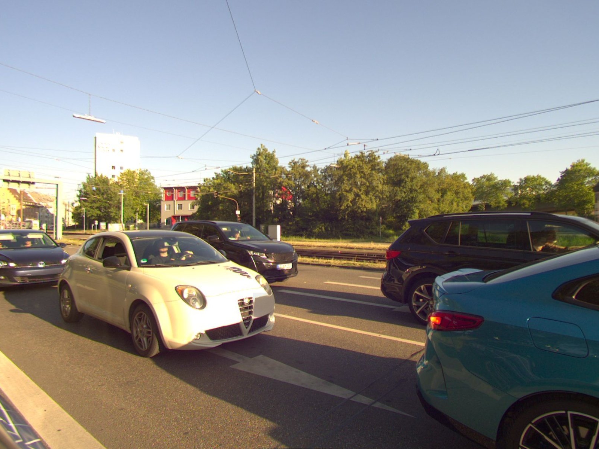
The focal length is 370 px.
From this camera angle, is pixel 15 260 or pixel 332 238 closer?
pixel 15 260

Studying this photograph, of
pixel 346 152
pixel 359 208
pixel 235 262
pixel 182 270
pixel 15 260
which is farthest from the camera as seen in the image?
pixel 346 152

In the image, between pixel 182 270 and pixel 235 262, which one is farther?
pixel 235 262

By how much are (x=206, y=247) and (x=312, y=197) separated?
53991mm

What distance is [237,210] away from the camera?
64675 millimetres

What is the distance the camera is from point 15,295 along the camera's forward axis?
27.4ft

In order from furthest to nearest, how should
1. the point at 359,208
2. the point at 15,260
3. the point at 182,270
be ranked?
the point at 359,208 > the point at 15,260 > the point at 182,270

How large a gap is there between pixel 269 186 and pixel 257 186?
1.96 metres

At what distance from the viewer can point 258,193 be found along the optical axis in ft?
209

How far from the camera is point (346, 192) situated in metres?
51.1

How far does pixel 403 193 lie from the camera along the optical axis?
47.0 m

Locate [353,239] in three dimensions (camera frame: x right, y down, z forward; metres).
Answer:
(6.91, 1.85, 47.77)

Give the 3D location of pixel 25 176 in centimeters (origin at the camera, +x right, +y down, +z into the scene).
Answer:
(-2668, -455, 3630)

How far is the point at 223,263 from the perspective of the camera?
516cm

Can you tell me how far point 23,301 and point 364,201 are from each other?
41.5 metres

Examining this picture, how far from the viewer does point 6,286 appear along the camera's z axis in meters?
8.41

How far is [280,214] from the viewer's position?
59729 millimetres

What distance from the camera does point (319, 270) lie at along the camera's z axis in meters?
13.2

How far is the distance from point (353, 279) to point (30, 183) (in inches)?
1492

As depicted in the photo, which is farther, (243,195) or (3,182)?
(243,195)

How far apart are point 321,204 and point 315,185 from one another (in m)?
9.51

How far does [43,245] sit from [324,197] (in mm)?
46496

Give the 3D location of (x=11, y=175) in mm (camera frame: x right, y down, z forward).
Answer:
(-27416, -4526, 35451)
